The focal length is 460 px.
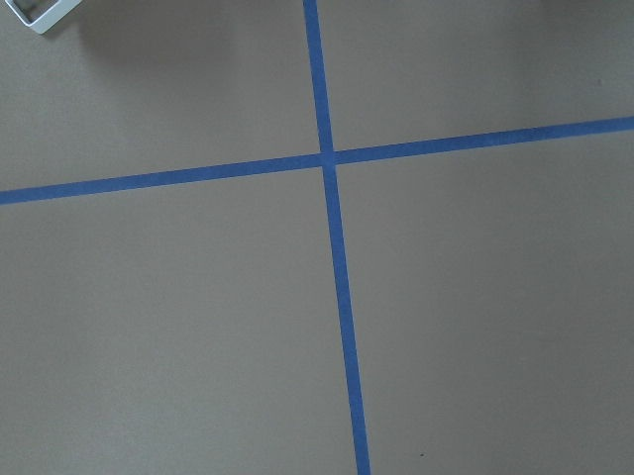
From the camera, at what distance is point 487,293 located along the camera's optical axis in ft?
1.115

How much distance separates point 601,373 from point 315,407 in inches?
8.39

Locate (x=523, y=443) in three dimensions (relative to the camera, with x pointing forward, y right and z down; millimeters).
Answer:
(341, 153, 151)

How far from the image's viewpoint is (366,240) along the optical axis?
341 millimetres

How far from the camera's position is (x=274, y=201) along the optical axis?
1.121ft

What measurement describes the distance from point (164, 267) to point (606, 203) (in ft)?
1.081

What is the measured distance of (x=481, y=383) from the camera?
341mm

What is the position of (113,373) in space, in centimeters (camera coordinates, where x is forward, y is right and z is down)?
(34.6, -15.3, 10.0)

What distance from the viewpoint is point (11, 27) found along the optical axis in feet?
1.126

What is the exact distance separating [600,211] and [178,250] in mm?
313

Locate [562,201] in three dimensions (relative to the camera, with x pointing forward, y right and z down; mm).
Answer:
(338, 179, -29)

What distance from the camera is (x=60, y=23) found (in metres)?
0.342

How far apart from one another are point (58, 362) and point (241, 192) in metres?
0.189

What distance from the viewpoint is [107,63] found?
34.2 cm

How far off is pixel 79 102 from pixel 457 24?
0.936ft

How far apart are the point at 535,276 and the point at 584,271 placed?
0.120 ft

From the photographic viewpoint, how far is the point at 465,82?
33.8cm

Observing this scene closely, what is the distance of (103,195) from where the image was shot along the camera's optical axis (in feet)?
1.129
